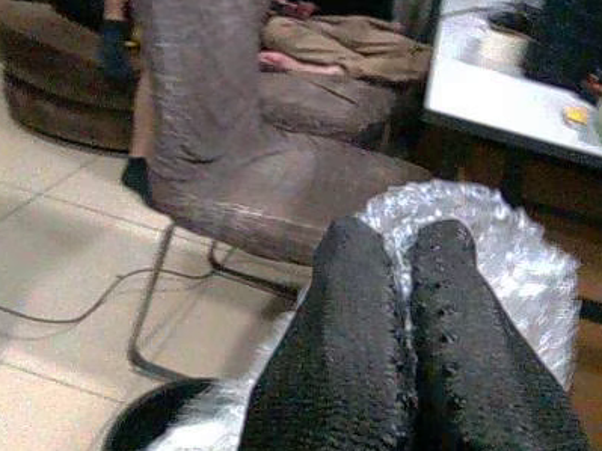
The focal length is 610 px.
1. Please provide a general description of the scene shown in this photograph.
Two dark, textured gripper fingers extend into the view over a bundle of clear, crinkled plastic. Beyond them are brownish seating with a metal-framed base, a tiled floor with a cable, and part of a white tabletop. A person appears to be partly visible in the background.
2. 200 cm: is the point @ (202, 98) farther than that from the camera? (Y/N)
N
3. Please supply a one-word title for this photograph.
Wrapping
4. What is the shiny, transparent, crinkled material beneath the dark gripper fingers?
Clear plastic wrapping
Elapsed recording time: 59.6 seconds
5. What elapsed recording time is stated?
The stated elapsed recording time is 59.6 seconds.
